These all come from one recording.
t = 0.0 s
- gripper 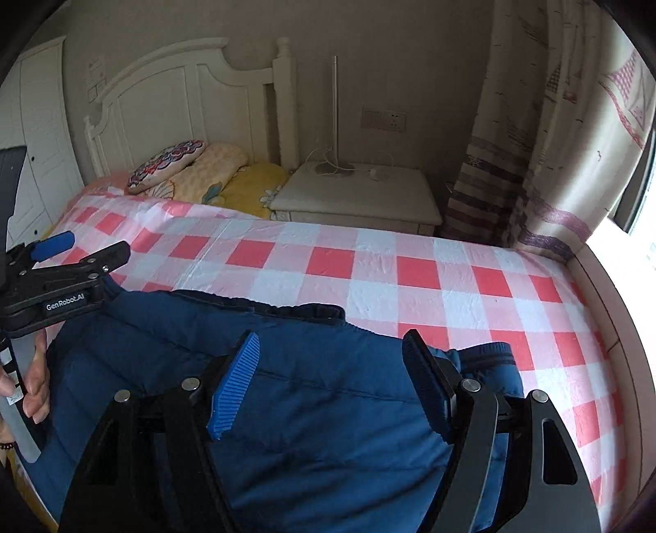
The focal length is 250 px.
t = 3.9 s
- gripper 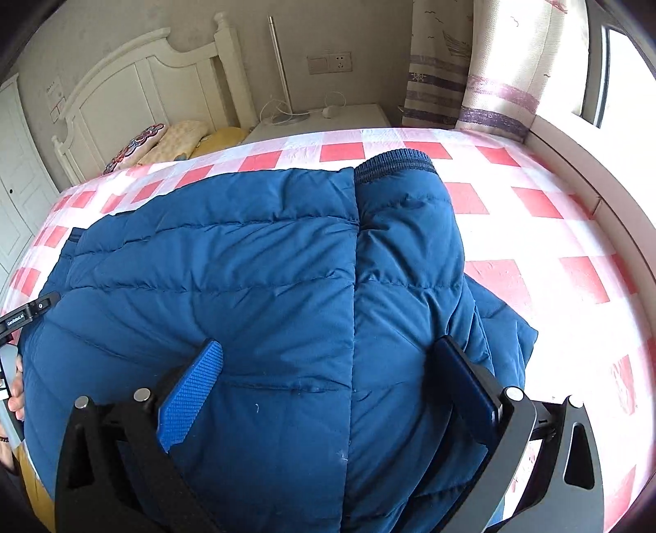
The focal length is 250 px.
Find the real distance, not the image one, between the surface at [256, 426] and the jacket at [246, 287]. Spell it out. Seven centimetres.
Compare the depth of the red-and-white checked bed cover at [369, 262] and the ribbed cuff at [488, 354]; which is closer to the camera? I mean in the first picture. The ribbed cuff.
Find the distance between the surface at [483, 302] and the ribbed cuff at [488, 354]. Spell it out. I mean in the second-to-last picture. Fourteen centimetres.
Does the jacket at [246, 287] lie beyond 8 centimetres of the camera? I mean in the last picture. Yes.
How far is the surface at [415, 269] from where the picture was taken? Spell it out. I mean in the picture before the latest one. Thirty-two centimetres.
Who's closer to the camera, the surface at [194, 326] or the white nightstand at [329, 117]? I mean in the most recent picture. The surface at [194, 326].
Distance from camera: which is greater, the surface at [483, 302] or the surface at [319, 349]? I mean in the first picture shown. The surface at [483, 302].
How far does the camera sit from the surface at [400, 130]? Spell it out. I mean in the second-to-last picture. Eighty-seven centimetres.
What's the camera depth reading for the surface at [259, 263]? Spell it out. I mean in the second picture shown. Thirteen centimetres.
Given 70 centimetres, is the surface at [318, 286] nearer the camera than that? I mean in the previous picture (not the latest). Yes.
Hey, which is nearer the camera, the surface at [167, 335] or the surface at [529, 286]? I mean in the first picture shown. The surface at [167, 335].
